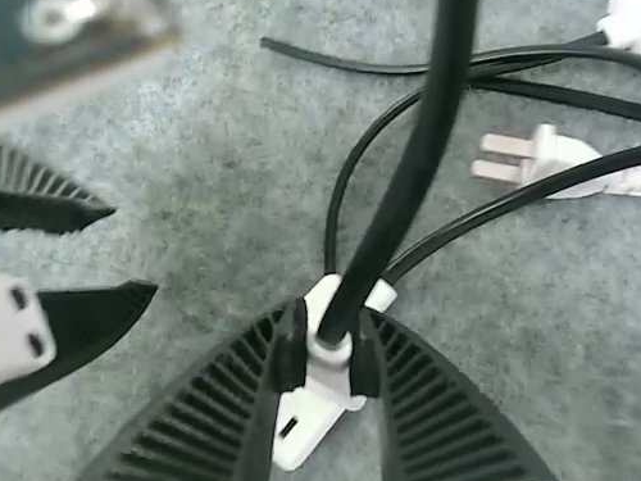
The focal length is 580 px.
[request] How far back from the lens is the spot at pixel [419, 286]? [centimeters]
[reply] I'd estimate 18 centimeters.
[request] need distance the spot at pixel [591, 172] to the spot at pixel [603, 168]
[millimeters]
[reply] It's about 3 millimeters.
